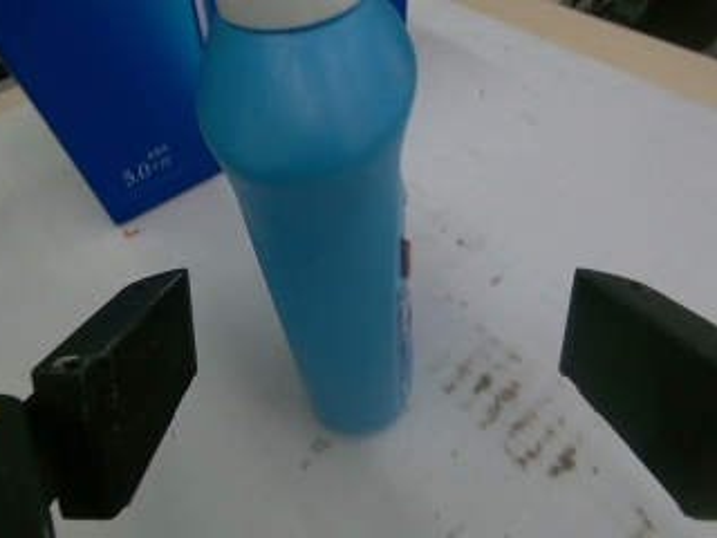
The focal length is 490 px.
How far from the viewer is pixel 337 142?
9.7 cm

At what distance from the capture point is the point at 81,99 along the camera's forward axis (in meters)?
0.25

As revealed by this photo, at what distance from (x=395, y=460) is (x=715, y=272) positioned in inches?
7.58

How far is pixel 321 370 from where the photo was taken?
0.17m

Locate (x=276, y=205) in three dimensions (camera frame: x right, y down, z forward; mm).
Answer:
(-18, -14, 107)

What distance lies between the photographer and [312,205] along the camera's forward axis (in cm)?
10.6

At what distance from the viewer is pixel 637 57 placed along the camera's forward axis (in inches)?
15.24

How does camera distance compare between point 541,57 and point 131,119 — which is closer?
point 131,119

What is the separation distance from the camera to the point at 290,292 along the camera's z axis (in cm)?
13.5

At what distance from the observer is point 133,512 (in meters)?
0.20

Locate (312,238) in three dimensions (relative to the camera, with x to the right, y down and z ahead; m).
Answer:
(-0.011, -0.007, 0.115)

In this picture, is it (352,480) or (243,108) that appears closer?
(243,108)

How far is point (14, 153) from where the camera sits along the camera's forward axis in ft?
1.21

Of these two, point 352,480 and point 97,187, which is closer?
point 352,480

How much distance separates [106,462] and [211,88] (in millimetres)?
74

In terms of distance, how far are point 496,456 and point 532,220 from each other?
5.54 inches
